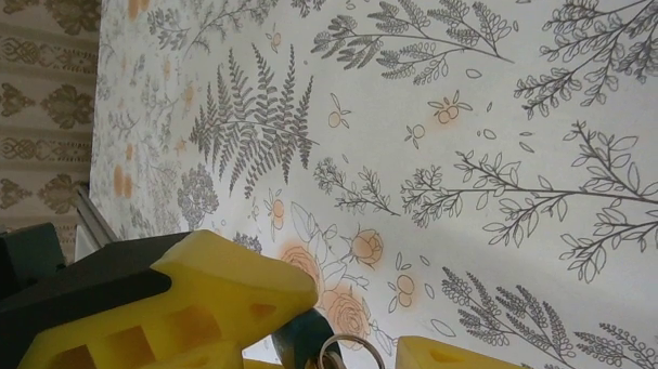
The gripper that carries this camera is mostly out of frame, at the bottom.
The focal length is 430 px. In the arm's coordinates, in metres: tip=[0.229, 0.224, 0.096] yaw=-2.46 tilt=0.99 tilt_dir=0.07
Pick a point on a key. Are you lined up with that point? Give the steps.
Key: pixel (304, 364)
Going straight down, the gripper lands at: (319, 357)
Error right in the picture: about -0.003 m
Error up in the picture: about -0.002 m
Picture right, in the arm's axes = (cos(yaw), sin(yaw)) = (cos(-2.46), sin(-2.46)) = (-0.777, -0.630)
Picture up, in the arm's axes = (-sin(yaw), cos(yaw)) = (0.630, -0.777)
Move = error right * picture right + error up * picture up = -0.003 * (-0.777, -0.630) + (-0.002) * (0.630, -0.777) = (0.001, 0.003) m
New position = tip + move = (0.229, 0.224) + (0.001, 0.003) = (0.230, 0.227) m
Distance to move = sqrt(0.001^2 + 0.003^2) = 0.003 m
Lined up (within 0.02 m)? 0.003 < 0.02, so yes
